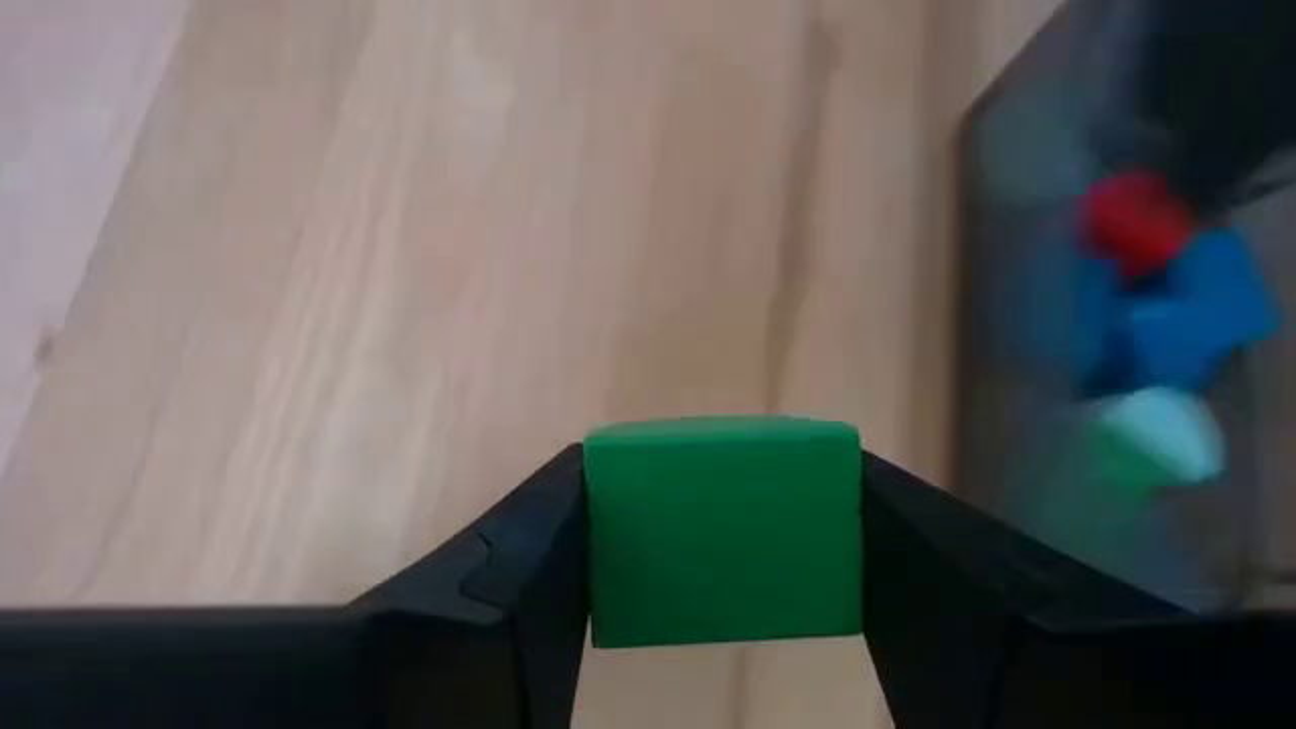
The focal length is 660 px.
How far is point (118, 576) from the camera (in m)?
0.15
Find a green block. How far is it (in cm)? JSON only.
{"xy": [725, 533], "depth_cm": 8.6}
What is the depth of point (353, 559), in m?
0.17
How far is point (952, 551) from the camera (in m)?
0.07
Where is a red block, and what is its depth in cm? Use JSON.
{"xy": [1141, 223], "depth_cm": 20.2}
